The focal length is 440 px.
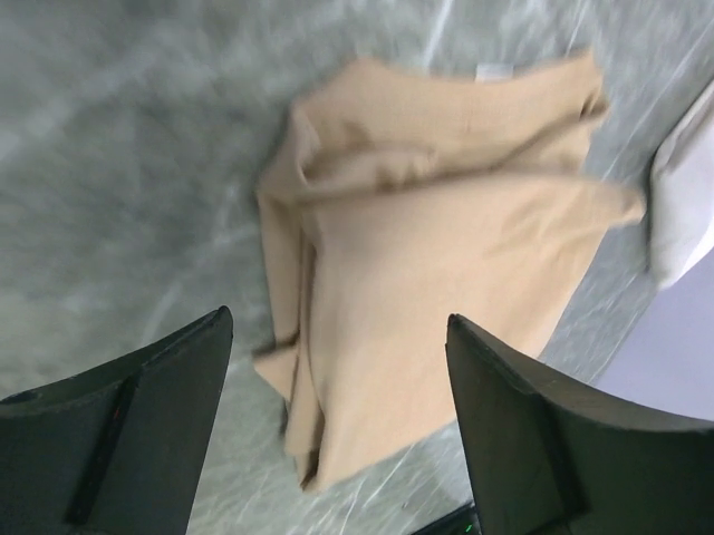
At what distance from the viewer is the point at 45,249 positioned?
0.480 ft

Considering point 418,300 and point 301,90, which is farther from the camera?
point 418,300

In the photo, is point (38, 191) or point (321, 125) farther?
point (321, 125)

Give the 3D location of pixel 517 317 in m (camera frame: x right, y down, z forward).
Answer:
(0.113, 0.033, 0.304)

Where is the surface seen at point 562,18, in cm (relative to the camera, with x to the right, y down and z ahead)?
(11.5, -14.0, 24.0)

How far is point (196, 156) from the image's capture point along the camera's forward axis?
0.529 ft

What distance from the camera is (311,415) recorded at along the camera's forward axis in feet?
0.821

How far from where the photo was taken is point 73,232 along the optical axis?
14.9 centimetres

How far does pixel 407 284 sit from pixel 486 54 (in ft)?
0.407

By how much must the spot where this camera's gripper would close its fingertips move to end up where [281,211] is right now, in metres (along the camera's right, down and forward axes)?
(-0.025, -0.043, 0.037)

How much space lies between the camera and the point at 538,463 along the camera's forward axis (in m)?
0.075

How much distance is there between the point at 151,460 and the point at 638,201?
0.969ft

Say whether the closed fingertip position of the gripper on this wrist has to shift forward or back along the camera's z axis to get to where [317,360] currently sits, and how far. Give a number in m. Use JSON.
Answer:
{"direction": "forward", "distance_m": 0.064}

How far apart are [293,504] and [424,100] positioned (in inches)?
11.60

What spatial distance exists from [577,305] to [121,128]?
47.0 cm

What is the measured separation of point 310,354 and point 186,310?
0.062 metres

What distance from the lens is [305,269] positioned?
0.642 ft

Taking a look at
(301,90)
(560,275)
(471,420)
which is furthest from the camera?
(560,275)

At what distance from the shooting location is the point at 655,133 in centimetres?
38.1

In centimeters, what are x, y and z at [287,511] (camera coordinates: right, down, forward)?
(-5.1, 18.1, 32.5)

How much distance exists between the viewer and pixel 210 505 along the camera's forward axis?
10.52 inches

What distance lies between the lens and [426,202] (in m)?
0.201

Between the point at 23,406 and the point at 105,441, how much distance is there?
14mm

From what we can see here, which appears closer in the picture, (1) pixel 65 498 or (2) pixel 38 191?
(1) pixel 65 498

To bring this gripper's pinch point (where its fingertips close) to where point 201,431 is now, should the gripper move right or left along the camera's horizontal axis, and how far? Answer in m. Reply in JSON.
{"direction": "left", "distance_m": 0.037}

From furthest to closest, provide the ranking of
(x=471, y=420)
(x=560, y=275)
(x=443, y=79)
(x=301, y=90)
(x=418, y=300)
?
(x=560, y=275) → (x=418, y=300) → (x=443, y=79) → (x=301, y=90) → (x=471, y=420)

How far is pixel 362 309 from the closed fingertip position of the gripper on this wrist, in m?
0.056
